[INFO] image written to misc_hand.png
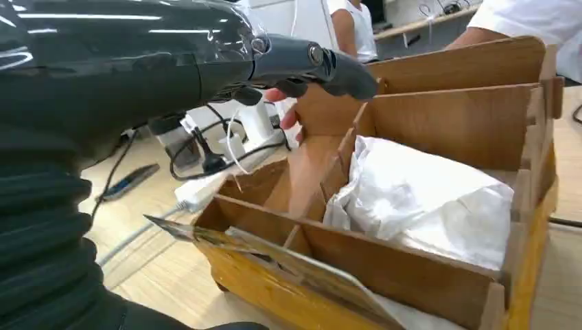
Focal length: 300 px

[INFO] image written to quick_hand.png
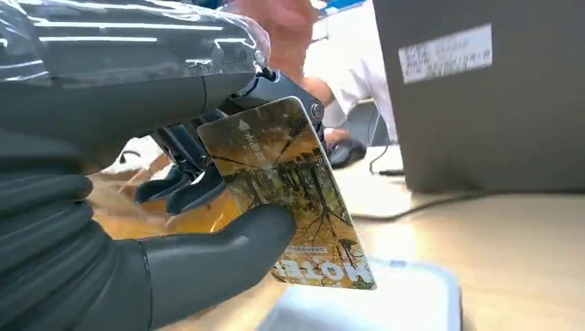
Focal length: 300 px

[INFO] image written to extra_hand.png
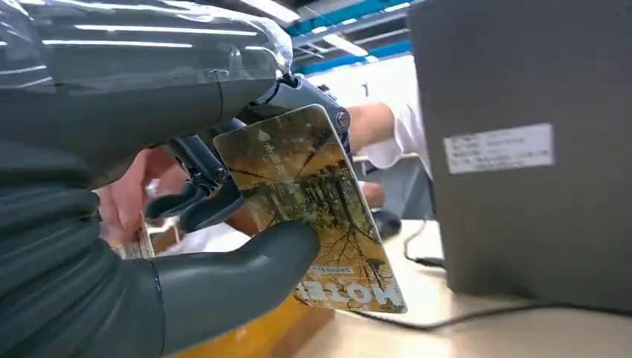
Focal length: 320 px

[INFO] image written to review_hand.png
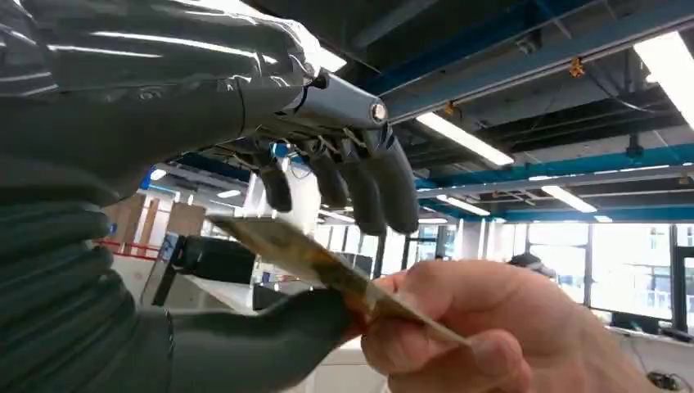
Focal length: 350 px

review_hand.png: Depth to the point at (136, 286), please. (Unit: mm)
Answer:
about 1361 mm
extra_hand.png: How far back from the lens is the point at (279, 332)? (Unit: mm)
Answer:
about 263 mm
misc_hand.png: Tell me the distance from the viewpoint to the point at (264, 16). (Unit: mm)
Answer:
about 445 mm
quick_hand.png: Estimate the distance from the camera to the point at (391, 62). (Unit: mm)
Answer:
about 282 mm
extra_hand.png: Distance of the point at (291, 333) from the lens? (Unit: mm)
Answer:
about 271 mm
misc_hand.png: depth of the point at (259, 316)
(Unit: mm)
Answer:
about 222 mm
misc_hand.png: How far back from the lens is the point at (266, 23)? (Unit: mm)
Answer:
about 449 mm
